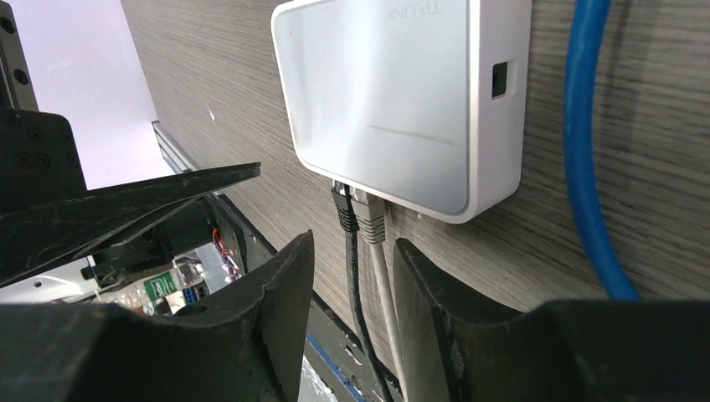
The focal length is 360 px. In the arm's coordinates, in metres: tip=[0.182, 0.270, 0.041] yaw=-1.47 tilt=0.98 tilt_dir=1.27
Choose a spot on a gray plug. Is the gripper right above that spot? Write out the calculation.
Gray plug: at (370, 219)
Where the gripper would land: (402, 220)
Error right in the picture ≈ -0.008 m
Error up in the picture ≈ 0.001 m
Picture right, in the arm's axes = (cos(yaw), sin(yaw)) = (cos(-1.47), sin(-1.47)) = (0.101, -0.995)
Picture up, in the arm's axes = (-sin(yaw), cos(yaw)) = (0.995, 0.101)
Move = error right × picture right + error up × picture up = -0.008 × (0.101, -0.995) + 0.001 × (0.995, 0.101) = (0.000, 0.008) m
New position = tip + move = (0.182, 0.270) + (0.000, 0.008) = (0.182, 0.278) m
Length of the move = √(0.000² + 0.008²) = 0.008 m
Lined up (within 0.02 m)? 0.008 < 0.02, so yes
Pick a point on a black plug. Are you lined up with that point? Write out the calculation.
Black plug: at (343, 206)
Where the gripper would land: (402, 220)
Error right in the picture ≈ -0.026 m
Error up in the picture ≈ 0.000 m
Picture right, in the arm's axes = (cos(yaw), sin(yaw)) = (cos(-1.47), sin(-1.47)) = (0.101, -0.995)
Picture up, in the arm's axes = (-sin(yaw), cos(yaw)) = (0.995, 0.101)
Move = error right × picture right + error up × picture up = -0.026 × (0.101, -0.995) + 0.000 × (0.995, 0.101) = (-0.003, 0.026) m
New position = tip + move = (0.182, 0.270) + (-0.003, 0.026) = (0.179, 0.296) m
Length of the move = √((-0.003)² + 0.026²) = 0.026 m
Lined up (within 0.02 m)? 0.026 ≥ 0.02, so no
